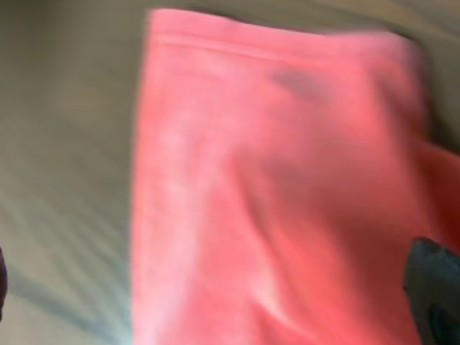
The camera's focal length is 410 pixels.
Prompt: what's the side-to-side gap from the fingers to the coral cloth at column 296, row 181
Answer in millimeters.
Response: 38 right

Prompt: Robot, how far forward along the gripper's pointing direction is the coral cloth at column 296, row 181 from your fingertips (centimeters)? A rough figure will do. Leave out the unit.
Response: 7

